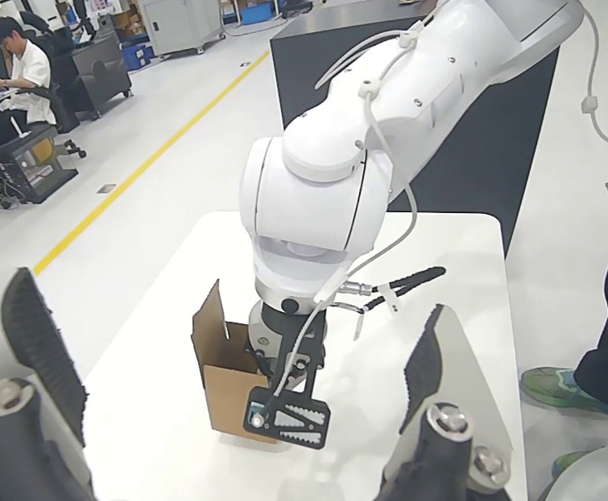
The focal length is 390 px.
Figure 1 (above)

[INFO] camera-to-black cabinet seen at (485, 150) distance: 1.26m
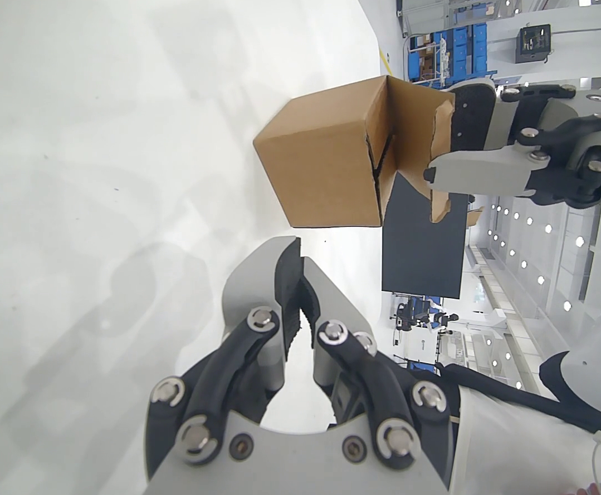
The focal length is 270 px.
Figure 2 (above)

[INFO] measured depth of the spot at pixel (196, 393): 0.07m
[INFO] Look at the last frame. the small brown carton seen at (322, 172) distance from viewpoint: 0.19m
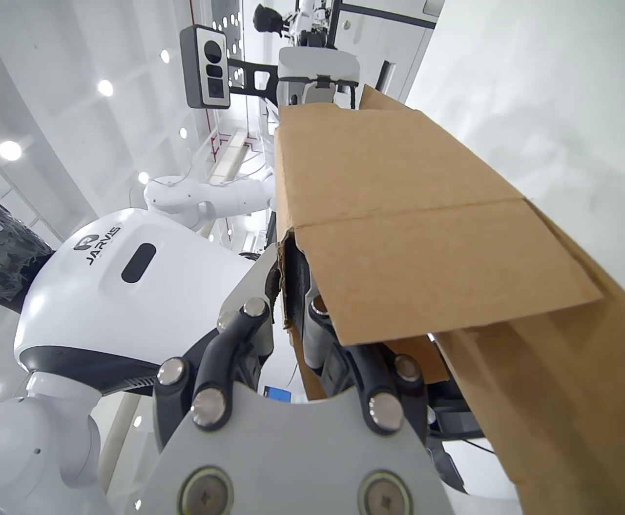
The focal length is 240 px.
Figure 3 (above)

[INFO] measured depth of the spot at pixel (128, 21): 3.35m
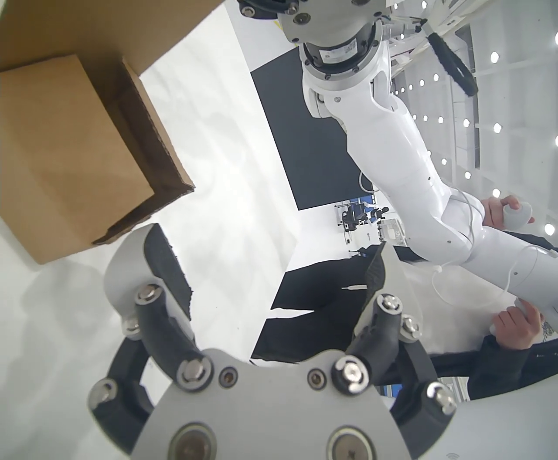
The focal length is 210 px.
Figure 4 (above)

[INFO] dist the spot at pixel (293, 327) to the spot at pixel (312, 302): 0.11m
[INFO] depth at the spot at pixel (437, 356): 0.51m
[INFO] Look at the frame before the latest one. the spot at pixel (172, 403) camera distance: 0.06m
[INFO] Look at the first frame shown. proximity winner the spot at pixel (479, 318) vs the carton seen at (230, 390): the carton seen at (230, 390)
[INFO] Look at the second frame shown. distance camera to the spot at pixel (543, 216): 5.91m
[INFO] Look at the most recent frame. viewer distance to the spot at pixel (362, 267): 0.70m
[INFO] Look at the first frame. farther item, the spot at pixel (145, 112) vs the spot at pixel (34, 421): the spot at pixel (145, 112)
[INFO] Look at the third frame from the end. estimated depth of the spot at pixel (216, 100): 0.17m
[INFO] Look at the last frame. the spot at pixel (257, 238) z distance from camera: 0.39m
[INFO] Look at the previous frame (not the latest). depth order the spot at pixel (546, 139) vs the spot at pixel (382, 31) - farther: the spot at pixel (382, 31)
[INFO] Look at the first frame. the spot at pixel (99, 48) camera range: 3.98m
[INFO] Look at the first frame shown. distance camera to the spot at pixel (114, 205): 2.41m
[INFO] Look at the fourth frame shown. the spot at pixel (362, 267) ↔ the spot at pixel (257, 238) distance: 0.47m
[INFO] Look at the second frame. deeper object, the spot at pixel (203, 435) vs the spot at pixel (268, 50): the spot at pixel (268, 50)
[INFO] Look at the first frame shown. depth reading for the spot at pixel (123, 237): 2.08m
